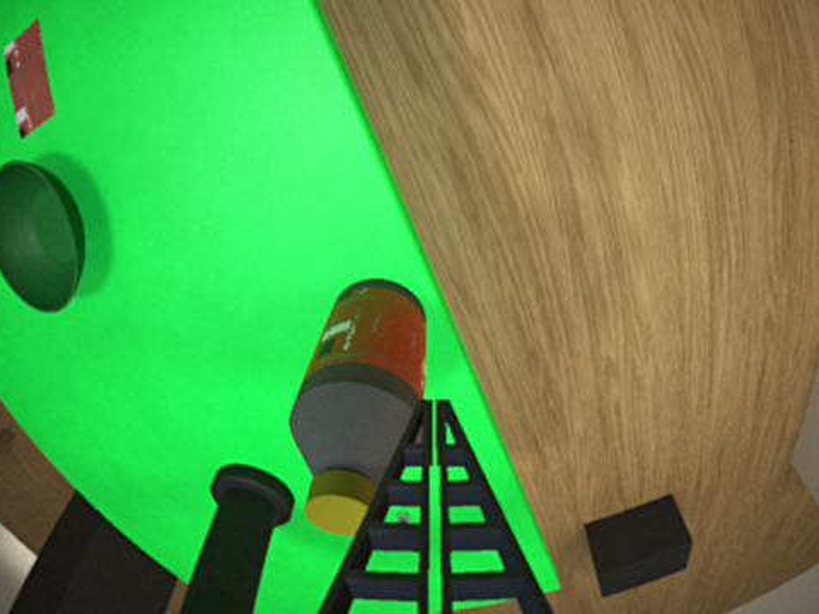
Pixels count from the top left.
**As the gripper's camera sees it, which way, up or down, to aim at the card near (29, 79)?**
Up.

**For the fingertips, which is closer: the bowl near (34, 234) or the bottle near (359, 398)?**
The bottle.

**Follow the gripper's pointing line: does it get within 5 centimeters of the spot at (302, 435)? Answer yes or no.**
No.

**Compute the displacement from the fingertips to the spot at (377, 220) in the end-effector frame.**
3.5 centimeters to the left, 3.2 centimeters up and 13.0 centimeters forward.

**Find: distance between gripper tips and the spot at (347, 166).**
15.5 centimeters.

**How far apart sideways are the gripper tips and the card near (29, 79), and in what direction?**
31.5 centimeters to the left.

